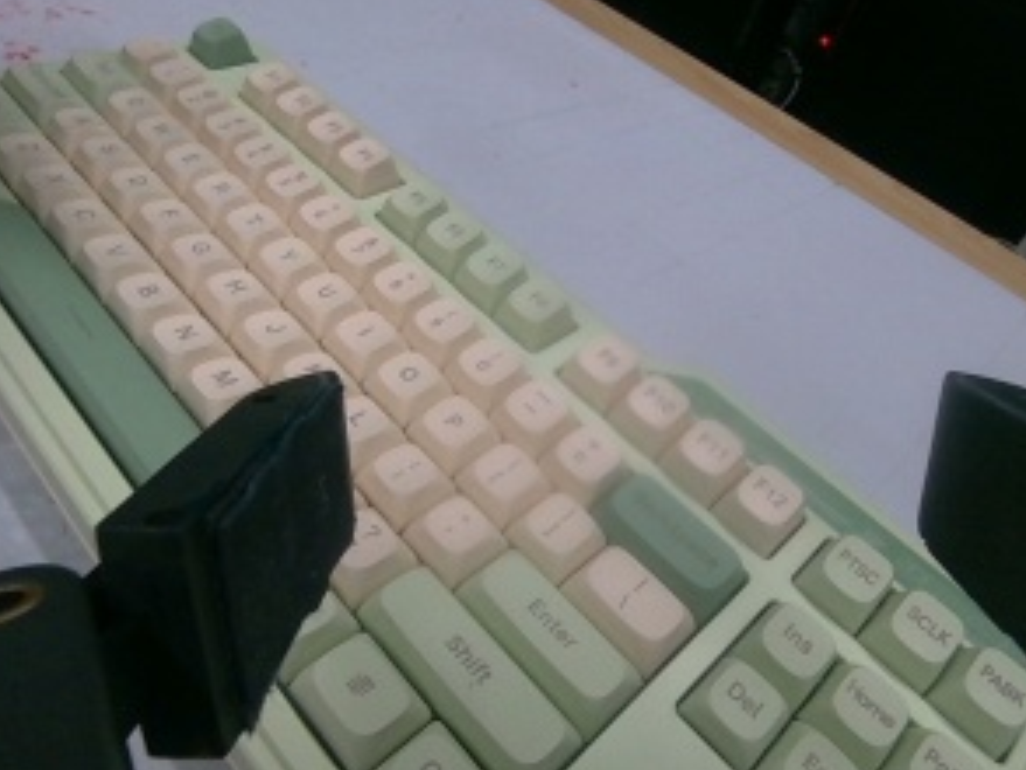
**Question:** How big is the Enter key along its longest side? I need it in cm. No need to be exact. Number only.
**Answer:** 4

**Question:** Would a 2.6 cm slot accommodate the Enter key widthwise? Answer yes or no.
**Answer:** yes

